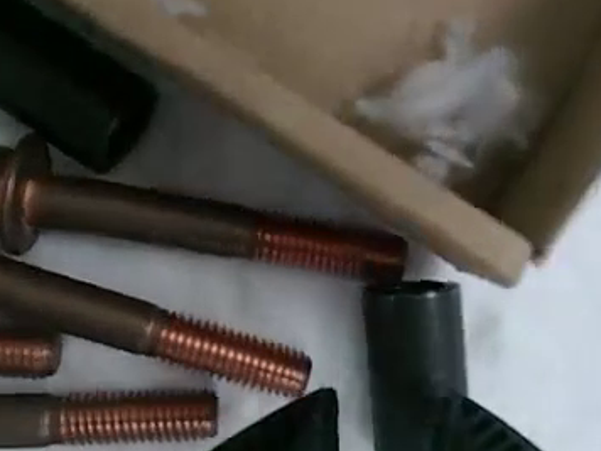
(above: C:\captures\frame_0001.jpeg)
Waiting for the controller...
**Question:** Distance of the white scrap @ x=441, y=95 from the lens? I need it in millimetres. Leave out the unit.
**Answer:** 140

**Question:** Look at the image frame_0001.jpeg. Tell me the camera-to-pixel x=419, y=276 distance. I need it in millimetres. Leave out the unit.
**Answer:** 141

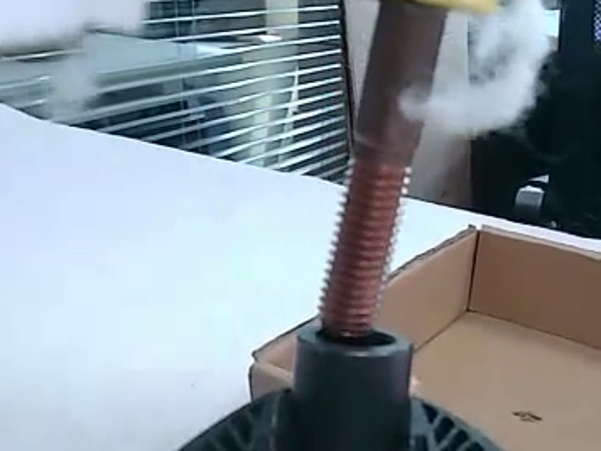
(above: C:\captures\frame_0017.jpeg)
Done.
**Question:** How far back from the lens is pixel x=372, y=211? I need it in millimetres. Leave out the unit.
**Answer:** 115

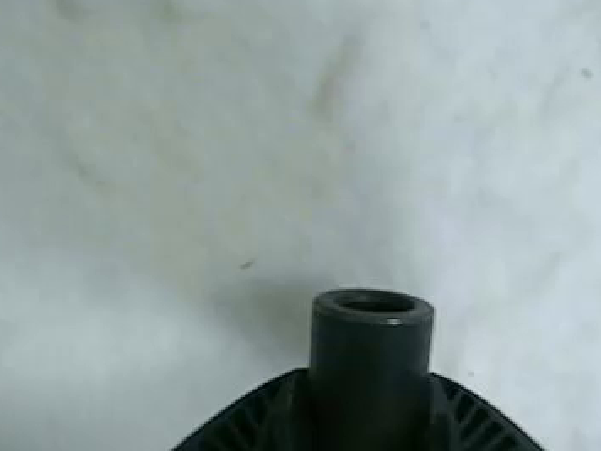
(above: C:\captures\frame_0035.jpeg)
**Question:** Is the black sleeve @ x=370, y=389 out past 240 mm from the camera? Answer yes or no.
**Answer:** no

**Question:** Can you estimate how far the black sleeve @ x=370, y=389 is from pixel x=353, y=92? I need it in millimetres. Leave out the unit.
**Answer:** 50

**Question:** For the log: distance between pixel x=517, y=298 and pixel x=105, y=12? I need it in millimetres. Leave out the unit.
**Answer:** 86

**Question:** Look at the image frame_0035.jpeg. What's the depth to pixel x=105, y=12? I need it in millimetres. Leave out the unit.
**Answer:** 131

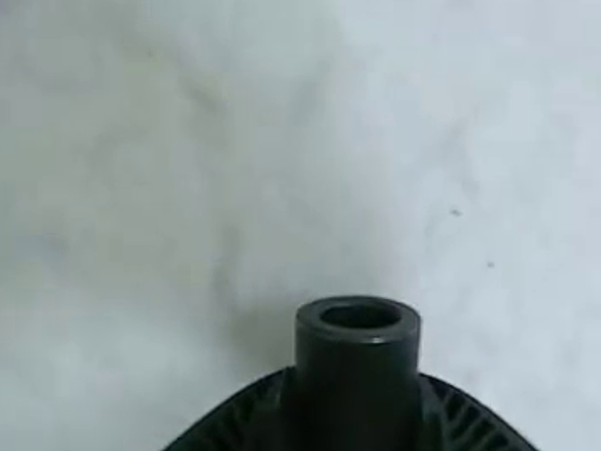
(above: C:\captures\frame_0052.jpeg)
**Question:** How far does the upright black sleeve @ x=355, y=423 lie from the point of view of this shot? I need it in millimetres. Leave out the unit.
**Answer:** 112

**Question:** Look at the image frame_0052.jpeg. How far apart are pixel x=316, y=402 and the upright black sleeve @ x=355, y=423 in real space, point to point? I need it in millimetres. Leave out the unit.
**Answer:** 7

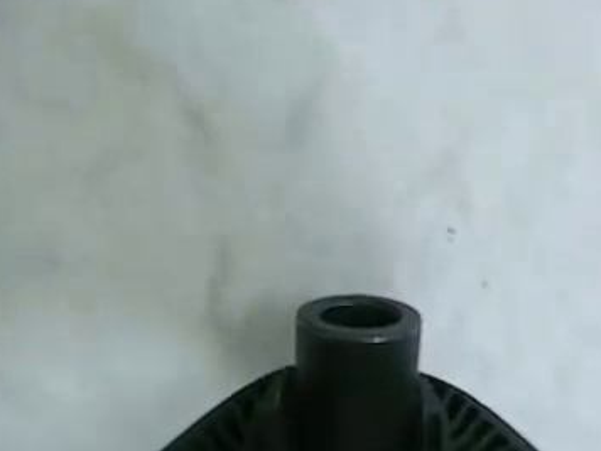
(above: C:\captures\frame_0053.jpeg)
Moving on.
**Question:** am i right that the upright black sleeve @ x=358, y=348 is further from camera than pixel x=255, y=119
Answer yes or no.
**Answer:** no

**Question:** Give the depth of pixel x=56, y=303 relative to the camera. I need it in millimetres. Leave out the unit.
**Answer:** 141

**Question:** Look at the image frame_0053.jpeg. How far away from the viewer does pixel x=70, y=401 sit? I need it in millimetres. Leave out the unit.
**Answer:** 145

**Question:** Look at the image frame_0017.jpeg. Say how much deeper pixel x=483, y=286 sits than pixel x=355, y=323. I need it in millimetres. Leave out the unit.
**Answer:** 227

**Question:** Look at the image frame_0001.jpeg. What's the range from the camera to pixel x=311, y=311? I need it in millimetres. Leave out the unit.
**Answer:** 144

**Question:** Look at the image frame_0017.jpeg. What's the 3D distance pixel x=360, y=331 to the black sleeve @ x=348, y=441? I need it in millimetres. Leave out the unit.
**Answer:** 18

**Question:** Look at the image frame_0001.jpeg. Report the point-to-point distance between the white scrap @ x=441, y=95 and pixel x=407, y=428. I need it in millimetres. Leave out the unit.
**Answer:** 60

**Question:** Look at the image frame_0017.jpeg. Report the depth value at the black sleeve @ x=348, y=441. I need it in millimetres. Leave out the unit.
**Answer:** 119

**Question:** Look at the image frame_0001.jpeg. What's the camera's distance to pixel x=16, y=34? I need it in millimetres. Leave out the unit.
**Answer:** 128

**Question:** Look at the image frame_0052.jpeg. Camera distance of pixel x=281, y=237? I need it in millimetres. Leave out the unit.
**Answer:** 137

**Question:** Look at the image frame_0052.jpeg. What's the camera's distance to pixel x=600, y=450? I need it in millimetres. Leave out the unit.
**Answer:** 140

